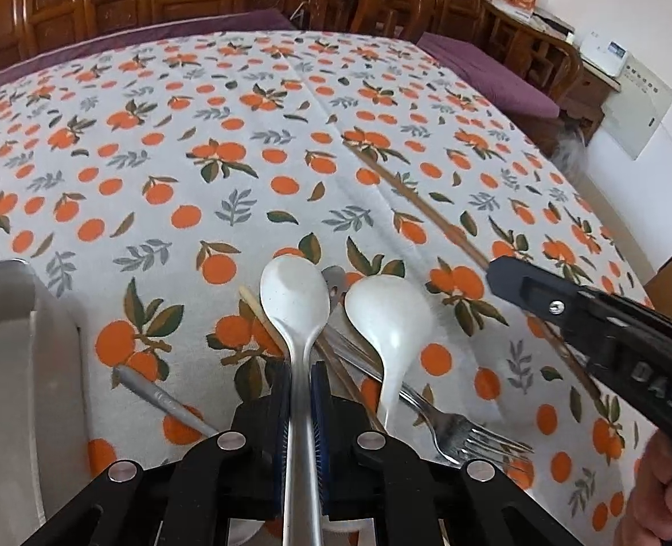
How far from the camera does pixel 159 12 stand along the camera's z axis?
78.7 cm

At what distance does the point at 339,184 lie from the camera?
0.270 m

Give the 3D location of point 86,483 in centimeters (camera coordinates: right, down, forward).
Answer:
(-11.1, 9.6, 10.9)

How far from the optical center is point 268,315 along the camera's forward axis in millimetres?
144

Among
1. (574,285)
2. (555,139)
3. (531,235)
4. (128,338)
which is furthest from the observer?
(555,139)

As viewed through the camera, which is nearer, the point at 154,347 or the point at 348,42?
the point at 154,347

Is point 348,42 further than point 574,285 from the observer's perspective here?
Yes

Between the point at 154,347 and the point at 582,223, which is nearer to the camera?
the point at 154,347

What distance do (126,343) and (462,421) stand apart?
191mm

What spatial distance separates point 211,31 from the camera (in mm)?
757

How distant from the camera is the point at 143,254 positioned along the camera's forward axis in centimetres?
19.9

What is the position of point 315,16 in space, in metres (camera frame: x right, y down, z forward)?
(-0.038, -0.711, 0.788)

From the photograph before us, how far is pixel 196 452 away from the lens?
0.070 meters

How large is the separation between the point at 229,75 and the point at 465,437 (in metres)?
0.428

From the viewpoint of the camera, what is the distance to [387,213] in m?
0.262

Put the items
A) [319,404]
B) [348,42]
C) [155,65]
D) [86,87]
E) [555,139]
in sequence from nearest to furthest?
[319,404] < [86,87] < [155,65] < [348,42] < [555,139]

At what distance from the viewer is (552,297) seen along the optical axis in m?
0.124

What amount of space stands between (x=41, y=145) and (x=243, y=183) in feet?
0.757

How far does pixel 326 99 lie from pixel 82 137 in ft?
0.847

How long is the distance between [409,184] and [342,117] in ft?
0.362

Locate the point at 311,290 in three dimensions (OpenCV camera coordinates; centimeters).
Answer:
(-1.0, 0.7, 14.8)

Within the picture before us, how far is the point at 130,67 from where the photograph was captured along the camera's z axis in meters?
0.358

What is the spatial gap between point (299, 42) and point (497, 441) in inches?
22.39
